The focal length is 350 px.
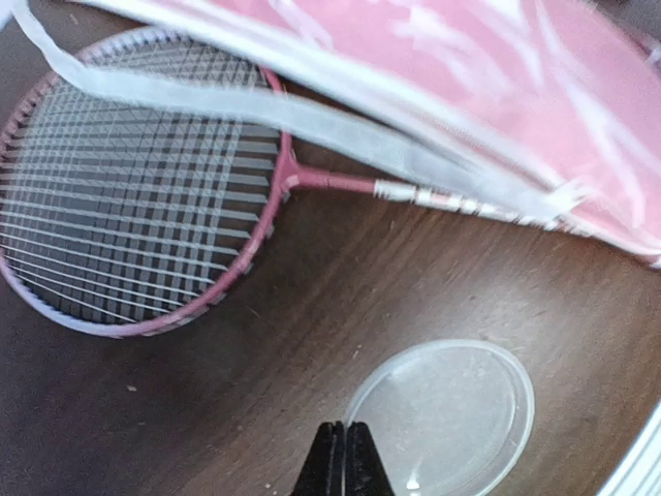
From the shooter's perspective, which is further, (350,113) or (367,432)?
(350,113)

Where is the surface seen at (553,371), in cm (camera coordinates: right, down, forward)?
(13.4, 7.1, 18.3)

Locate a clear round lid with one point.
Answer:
(455, 408)

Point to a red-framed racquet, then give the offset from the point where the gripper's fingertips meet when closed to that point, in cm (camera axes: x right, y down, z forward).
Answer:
(135, 206), offset (-12.3, -8.4, 8.9)

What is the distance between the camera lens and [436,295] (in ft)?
0.613

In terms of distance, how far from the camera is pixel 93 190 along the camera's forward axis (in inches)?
7.22

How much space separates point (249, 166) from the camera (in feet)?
0.612

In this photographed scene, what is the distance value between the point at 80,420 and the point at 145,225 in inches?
5.45

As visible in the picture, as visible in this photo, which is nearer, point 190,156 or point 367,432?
point 367,432

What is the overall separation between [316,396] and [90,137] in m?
0.225

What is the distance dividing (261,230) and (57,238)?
14.6 centimetres

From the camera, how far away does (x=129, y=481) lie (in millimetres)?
164

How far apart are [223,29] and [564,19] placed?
0.278 metres

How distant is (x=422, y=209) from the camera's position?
0.193 m

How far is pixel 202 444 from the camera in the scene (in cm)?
17.1

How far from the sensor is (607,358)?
185mm

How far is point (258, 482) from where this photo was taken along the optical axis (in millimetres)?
169

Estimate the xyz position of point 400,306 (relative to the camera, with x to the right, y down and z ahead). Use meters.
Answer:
(0.033, 0.026, 0.186)
